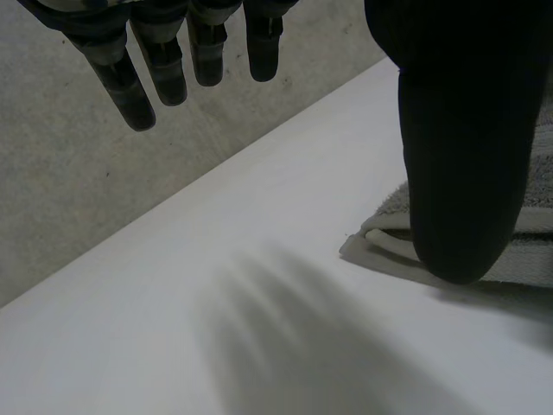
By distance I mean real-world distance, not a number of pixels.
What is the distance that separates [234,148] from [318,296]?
54.8cm

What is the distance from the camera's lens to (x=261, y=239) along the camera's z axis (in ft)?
1.122

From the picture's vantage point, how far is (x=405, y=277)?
21.0 cm

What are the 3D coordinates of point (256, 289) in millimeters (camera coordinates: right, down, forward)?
(-17, 64, 276)

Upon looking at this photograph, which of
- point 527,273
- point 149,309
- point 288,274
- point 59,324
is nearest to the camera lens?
point 527,273

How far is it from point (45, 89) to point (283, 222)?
50.1 cm

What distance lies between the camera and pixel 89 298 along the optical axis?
0.431 meters

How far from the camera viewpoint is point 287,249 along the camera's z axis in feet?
0.992

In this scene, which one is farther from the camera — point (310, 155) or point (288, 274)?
point (310, 155)

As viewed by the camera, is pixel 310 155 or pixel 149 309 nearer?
pixel 149 309

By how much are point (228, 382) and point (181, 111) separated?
1.883ft

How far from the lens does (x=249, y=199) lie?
17.91 inches

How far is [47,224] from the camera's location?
0.606m

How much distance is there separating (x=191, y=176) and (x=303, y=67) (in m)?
0.354

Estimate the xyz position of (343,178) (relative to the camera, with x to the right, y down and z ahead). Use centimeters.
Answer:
(7.2, -3.4, 36.7)

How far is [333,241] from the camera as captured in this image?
27.9cm

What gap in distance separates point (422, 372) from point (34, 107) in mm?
673

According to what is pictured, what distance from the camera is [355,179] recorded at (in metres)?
0.354

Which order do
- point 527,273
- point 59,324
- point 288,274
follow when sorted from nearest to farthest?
point 527,273
point 288,274
point 59,324

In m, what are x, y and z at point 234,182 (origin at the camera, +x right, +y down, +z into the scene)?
(-0.069, -0.044, 0.549)

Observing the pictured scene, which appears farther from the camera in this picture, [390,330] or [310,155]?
[310,155]

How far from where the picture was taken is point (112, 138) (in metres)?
0.625

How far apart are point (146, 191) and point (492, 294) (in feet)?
2.045
